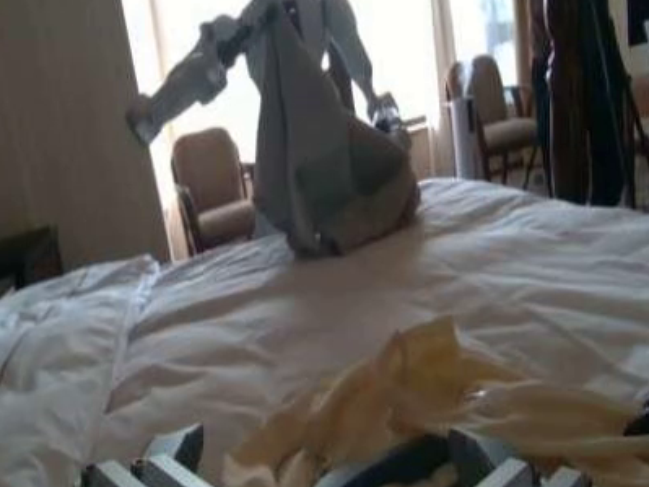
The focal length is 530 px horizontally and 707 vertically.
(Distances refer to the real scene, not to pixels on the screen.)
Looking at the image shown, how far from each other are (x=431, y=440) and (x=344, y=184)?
0.865 m

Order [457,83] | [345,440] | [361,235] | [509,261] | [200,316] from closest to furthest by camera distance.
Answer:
[345,440] < [509,261] < [200,316] < [361,235] < [457,83]

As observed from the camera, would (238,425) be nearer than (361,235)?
Yes

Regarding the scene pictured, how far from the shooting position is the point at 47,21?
306.8 centimetres

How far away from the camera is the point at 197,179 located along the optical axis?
368.3 centimetres

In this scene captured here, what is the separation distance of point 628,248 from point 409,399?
0.504 meters

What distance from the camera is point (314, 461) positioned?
596 mm

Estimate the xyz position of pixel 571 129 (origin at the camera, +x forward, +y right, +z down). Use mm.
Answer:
(1538, 700, -242)

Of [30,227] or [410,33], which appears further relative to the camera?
[410,33]

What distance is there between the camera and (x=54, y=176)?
122.46 inches

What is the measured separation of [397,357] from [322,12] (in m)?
1.485

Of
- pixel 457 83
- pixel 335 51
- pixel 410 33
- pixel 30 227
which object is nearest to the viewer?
pixel 335 51

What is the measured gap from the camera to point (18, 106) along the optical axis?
303.2 centimetres

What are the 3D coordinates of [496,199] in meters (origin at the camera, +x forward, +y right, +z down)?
(1.341, 0.428, -0.082)

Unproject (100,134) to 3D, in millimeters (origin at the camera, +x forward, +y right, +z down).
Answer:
(3190, -1376, -501)

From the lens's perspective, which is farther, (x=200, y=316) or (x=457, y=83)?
(x=457, y=83)

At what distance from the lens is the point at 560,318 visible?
29.02 inches

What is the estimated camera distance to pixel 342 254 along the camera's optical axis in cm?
128.3

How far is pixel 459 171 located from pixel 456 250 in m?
2.924

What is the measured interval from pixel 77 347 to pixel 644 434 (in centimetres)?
85.5

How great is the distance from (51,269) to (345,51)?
1916mm

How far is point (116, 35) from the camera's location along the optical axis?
126.01 inches

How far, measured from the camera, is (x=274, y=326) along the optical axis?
3.118 feet
